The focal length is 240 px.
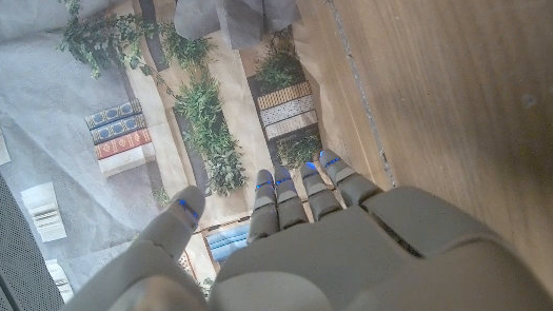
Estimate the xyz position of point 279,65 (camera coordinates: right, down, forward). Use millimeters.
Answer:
(8, -176, 514)

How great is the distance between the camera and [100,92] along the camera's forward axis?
56.5cm

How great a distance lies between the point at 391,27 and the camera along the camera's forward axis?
0.154 meters

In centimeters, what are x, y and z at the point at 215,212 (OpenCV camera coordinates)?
(-13.9, 12.1, 54.5)

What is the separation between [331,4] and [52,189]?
72.2 cm

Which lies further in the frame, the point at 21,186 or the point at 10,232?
the point at 10,232

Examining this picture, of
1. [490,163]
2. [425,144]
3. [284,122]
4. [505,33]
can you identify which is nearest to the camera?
[505,33]

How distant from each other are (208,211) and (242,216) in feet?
0.268

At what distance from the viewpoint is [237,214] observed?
540mm

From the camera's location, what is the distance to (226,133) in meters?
0.539

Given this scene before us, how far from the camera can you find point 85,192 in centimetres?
58.7

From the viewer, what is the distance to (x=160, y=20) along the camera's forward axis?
0.538 meters

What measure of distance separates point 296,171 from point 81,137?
1.681 ft

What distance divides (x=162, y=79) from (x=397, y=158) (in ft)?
1.673

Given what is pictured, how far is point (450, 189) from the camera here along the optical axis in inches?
5.80

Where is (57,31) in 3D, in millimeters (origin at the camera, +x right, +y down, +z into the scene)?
(-496, -258, 573)

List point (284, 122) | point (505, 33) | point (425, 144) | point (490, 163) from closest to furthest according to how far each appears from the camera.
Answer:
point (505, 33)
point (490, 163)
point (425, 144)
point (284, 122)

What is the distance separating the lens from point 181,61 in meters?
0.529

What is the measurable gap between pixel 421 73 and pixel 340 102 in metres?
0.278

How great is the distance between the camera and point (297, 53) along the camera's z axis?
1.697 ft

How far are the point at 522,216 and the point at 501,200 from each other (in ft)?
0.035

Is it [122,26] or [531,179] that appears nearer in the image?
[531,179]
